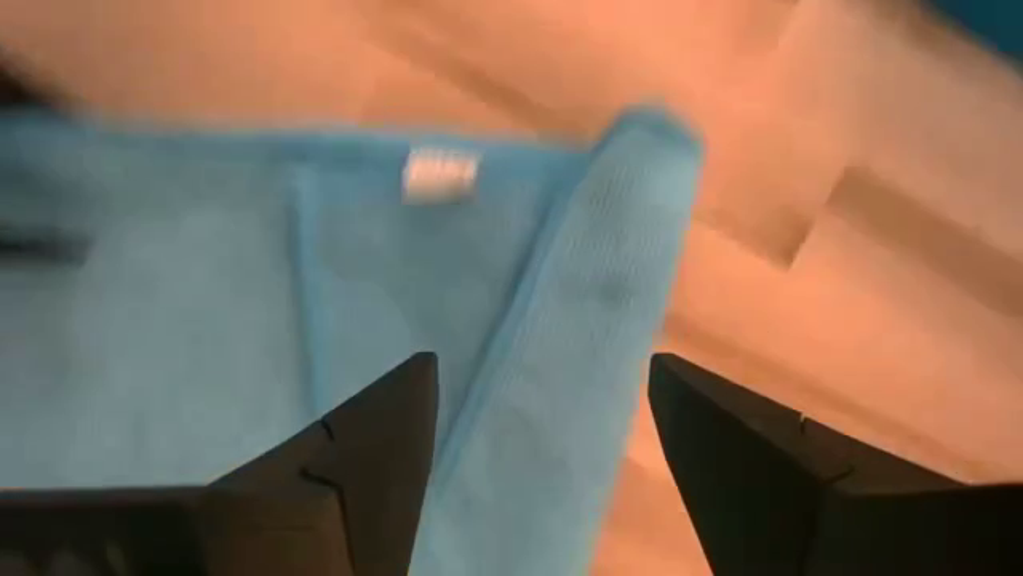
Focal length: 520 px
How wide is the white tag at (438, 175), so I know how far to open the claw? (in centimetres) Approximately 2 centimetres.
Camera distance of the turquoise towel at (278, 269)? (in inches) Around 7 inches.
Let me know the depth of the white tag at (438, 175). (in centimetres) Close to 18 centimetres.
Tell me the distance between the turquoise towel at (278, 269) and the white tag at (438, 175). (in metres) Looks like 0.06 metres.
